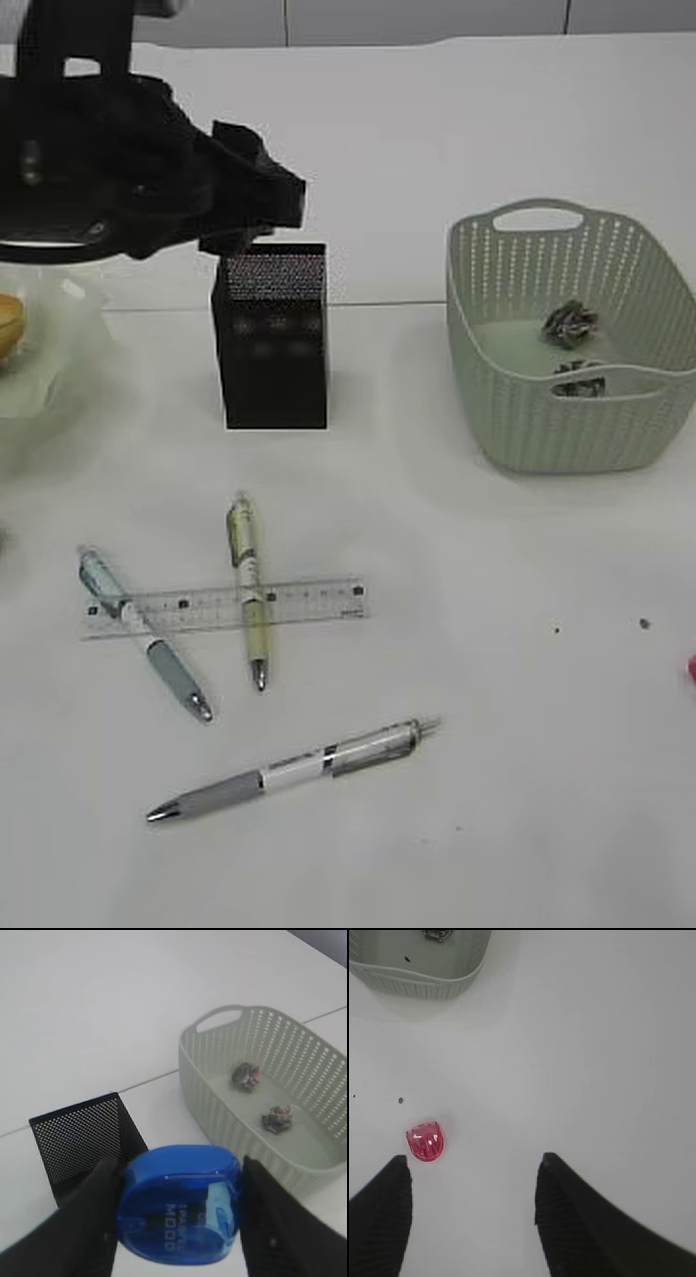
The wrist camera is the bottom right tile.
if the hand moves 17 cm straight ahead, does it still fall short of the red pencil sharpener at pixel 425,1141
Yes
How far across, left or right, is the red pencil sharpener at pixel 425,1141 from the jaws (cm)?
left 4.7
